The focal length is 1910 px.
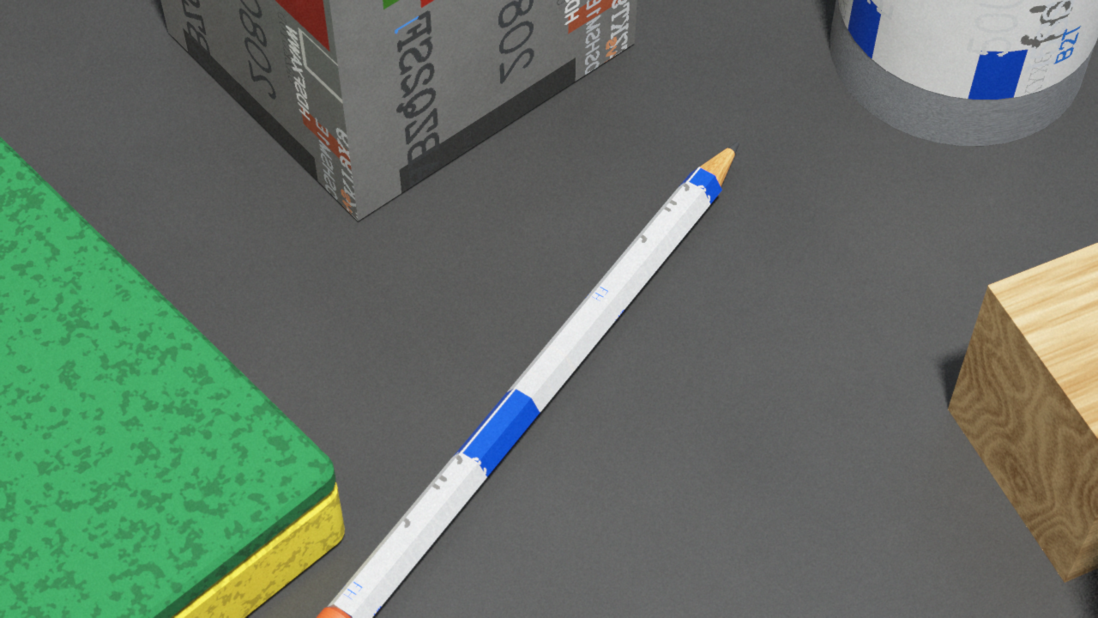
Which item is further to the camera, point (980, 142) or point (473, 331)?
point (980, 142)

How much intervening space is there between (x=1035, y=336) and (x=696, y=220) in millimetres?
85

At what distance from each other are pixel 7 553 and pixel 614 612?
0.349ft

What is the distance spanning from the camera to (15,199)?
1.203ft

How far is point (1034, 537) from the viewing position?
353mm

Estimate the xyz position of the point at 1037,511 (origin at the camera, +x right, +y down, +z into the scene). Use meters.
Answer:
(0.089, 0.037, 0.348)

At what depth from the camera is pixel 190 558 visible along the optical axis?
0.322m

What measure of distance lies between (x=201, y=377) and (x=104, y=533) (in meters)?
0.034

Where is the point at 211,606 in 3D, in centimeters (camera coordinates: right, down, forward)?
(-5.8, 5.1, 33.0)

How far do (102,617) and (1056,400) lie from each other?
0.165 m

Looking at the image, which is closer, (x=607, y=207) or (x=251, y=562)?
(x=251, y=562)

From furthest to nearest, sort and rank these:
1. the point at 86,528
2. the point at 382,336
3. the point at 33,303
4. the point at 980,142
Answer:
the point at 980,142
the point at 382,336
the point at 33,303
the point at 86,528

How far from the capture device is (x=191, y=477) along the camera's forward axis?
0.331 meters

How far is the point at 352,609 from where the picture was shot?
1.104 feet

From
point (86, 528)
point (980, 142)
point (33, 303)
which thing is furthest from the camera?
point (980, 142)

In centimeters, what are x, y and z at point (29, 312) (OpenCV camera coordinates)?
(-9.6, 0.1, 35.1)

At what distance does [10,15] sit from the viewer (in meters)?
0.429

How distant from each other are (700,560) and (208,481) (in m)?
0.090

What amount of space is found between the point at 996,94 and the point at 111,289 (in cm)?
18.3

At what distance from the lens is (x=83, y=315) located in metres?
0.351

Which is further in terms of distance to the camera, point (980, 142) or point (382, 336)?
point (980, 142)

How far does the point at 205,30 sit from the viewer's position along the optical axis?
404 millimetres

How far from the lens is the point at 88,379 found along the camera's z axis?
13.51 inches
